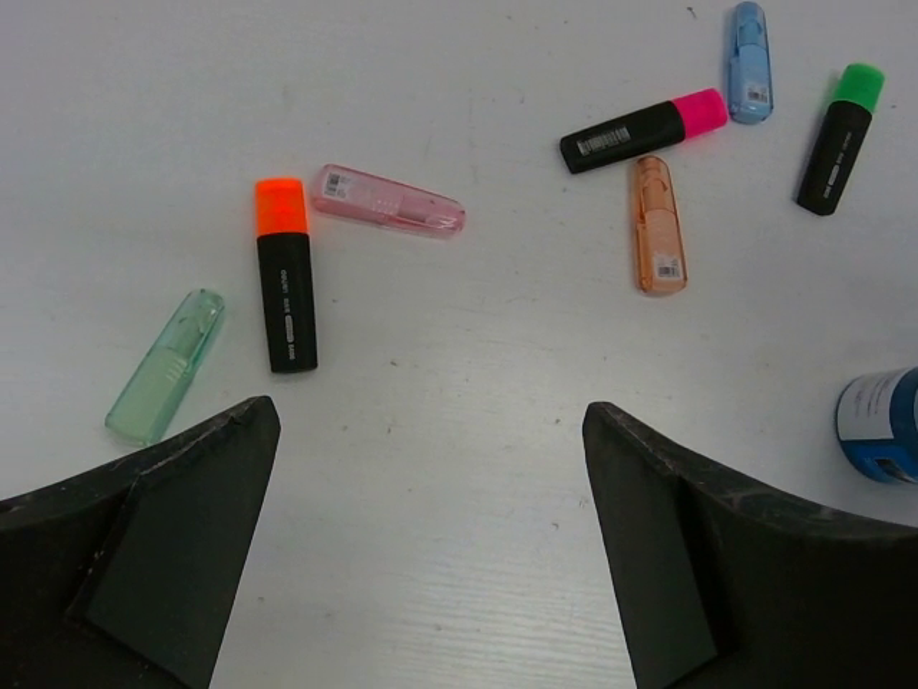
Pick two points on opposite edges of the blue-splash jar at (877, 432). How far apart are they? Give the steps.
Real span ~ 5.9 cm
Edge pixels: (877, 375), (877, 480)
Span in the image = 480 - 375 = 105 px
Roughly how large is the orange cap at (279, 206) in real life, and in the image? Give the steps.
Real span ~ 2.5 cm
Edge pixels: (257, 208), (304, 205)
Span in the image = sqrt((304 - 257)**2 + (208 - 205)**2) = 47 px
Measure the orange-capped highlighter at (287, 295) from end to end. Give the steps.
Real span ~ 10.5 cm
Edge pixels: (276, 178), (295, 371)
Span in the image = sqrt((295 - 276)**2 + (371 - 178)**2) = 194 px
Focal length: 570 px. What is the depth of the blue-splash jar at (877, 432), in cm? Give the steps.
Distance from the camera = focal length * real span / span in the image = 570 * 5.9 / 105 = 32.0 cm
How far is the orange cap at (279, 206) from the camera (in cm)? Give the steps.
Distance from the camera = focal length * real span / span in the image = 570 * 2.5 / 47 = 30.3 cm
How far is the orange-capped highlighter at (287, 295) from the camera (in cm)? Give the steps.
Distance from the camera = focal length * real span / span in the image = 570 * 10.5 / 194 = 30.9 cm
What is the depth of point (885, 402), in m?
0.298
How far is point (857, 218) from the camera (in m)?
0.356
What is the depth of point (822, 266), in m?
0.346
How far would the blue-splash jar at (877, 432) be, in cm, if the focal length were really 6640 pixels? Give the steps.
Distance from the camera = focal length * real span / span in the image = 6640 * 5.9 / 105 = 373.1 cm
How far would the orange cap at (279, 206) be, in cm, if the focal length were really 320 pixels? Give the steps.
Distance from the camera = focal length * real span / span in the image = 320 * 2.5 / 47 = 17.0 cm
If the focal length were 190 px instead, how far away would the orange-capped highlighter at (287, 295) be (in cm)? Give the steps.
Distance from the camera = focal length * real span / span in the image = 190 * 10.5 / 194 = 10.3 cm
